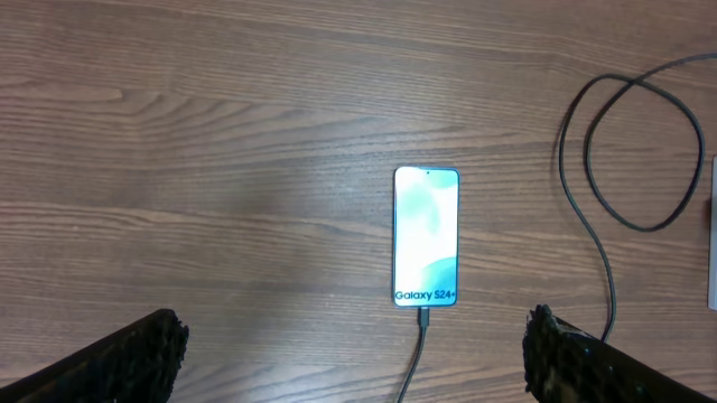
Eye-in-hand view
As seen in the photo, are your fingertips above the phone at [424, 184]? No.
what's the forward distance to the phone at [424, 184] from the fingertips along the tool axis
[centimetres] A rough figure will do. 31 centimetres or so.
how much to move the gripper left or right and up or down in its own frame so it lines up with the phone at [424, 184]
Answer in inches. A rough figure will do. Go 3 inches to the right and 4 inches down.
